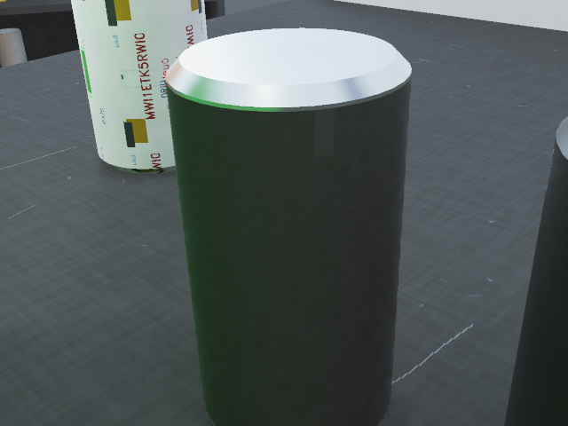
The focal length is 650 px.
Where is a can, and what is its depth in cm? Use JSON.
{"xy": [292, 220], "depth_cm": 16.2}
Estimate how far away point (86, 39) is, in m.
0.369
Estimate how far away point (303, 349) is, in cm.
18.2
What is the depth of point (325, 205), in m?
0.161
